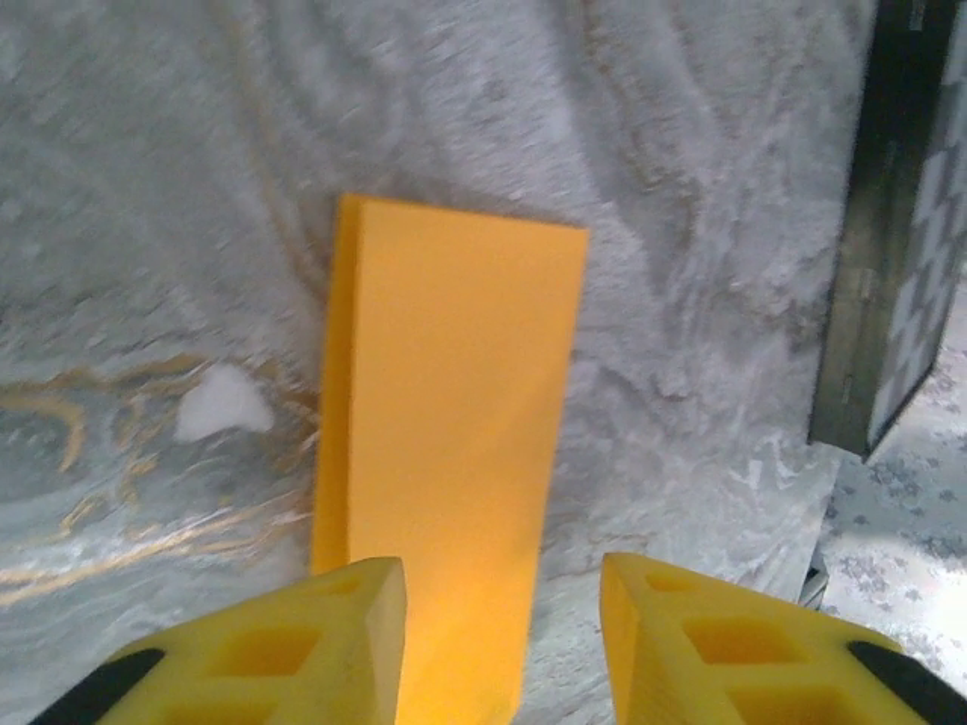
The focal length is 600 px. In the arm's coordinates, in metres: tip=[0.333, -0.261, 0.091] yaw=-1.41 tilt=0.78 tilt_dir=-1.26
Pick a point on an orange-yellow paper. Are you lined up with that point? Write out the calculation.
Orange-yellow paper: pixel (455, 302)
Spot straight below the gripper: (278, 431)
Error right in the image ≈ 0.054 m
Error up in the image ≈ 0.024 m
Image right, in the arm's axes = (cos(yaw), sin(yaw)) = (cos(-1.41), sin(-1.41)) = (0.160, -0.987)
Image up, in the arm's axes = (-sin(yaw), cos(yaw)) = (0.987, 0.160)
Move = error right × image right + error up × image up = 0.054 × (0.160, -0.987) + 0.024 × (0.987, 0.160) = (0.032, -0.049) m
New position = tip + move = (0.333, -0.261) + (0.032, -0.049) = (0.365, -0.310) m
Length of the move = √(0.032² + (-0.049)²) = 0.059 m
Lined up (within 0.02 m)? 0.059 ≥ 0.02, so no
